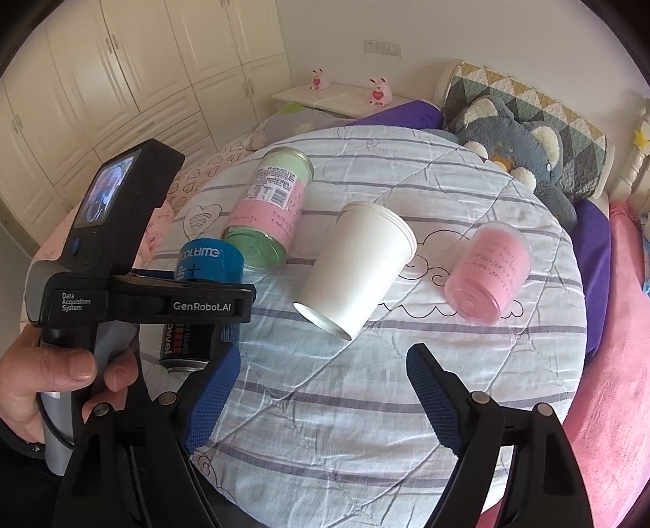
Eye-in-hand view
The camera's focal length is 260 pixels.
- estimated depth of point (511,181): 30.0 centimeters.
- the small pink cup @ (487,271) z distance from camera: 16.2 centimeters.
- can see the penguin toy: False.
